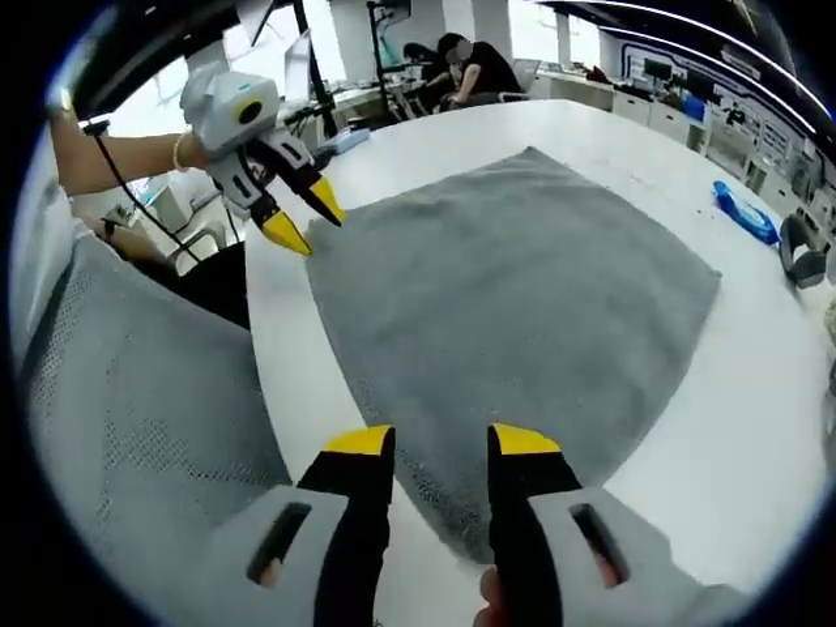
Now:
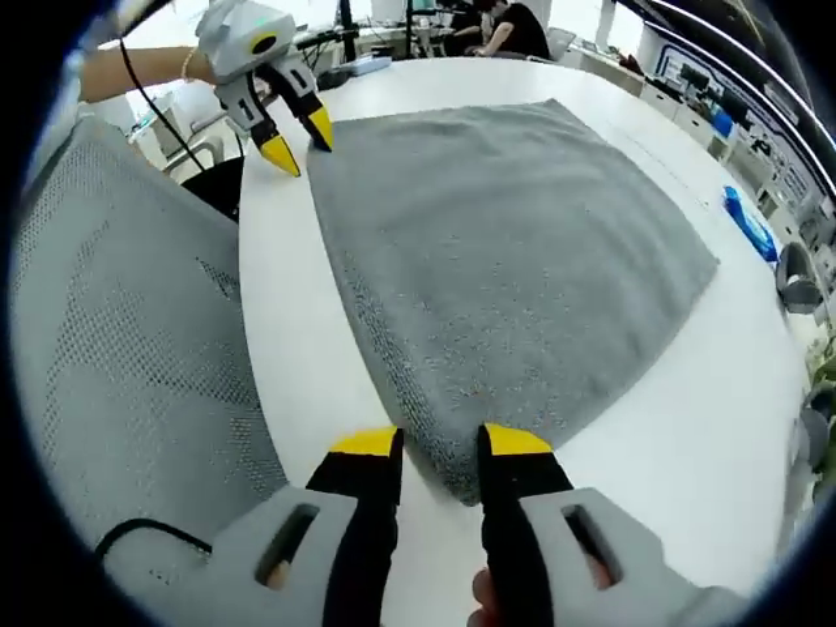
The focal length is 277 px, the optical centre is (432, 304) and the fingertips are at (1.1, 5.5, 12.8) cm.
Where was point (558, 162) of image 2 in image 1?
[543, 219]
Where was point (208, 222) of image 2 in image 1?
[222, 334]
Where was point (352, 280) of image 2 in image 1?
[360, 379]
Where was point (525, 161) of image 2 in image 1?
[511, 226]
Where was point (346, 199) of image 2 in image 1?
[346, 302]
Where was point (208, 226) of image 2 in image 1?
[223, 338]
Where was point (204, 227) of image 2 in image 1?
[220, 340]
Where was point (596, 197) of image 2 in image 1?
[585, 251]
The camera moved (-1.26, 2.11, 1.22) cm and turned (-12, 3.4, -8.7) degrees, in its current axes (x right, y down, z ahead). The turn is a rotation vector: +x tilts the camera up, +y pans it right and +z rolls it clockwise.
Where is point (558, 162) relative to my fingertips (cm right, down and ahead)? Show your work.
Same point in image 1: (543, 219)
Lens distortion: too large to triangulate
Depth ≈ 23.9 cm
Right of the camera ≈ 13.1 cm
Down from the camera ≈ -14.8 cm
Offset = (right, down, depth) − fingertips = (13.1, -14.8, 23.9) − (1.1, 5.5, 12.8) = (12.0, -20.3, 11.1) cm
If I closed now, would that point be between the fingertips? no
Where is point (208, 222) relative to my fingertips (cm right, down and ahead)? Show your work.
Same point in image 1: (222, 334)
Lens distortion: too large to triangulate
Depth ≈ 16.8 cm
Right of the camera ≈ -18.8 cm
Down from the camera ≈ -6.9 cm
Offset = (right, down, depth) − fingertips = (-18.8, -6.9, 16.8) − (1.1, 5.5, 12.8) = (-19.9, -12.4, 4.0) cm
If I closed now, would that point be between the fingertips? no
